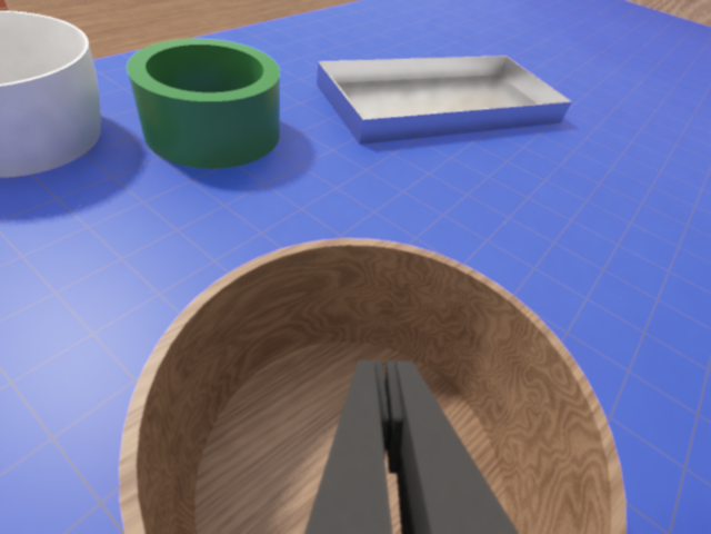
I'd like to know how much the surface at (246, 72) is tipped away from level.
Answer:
90 deg
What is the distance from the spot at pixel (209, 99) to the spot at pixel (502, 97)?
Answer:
0.301 metres
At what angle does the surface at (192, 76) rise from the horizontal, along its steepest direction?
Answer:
90 deg
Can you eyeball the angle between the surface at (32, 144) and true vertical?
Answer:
10 deg
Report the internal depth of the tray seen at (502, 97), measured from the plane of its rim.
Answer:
0.020 metres
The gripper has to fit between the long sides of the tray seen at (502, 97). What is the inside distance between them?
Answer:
0.100 metres
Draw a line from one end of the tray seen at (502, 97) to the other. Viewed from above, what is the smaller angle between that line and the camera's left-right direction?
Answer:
23 deg
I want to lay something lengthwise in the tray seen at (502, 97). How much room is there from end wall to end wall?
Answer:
0.210 metres
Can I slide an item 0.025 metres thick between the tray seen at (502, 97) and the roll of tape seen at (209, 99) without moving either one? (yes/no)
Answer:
yes
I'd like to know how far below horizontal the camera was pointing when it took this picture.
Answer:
46 deg
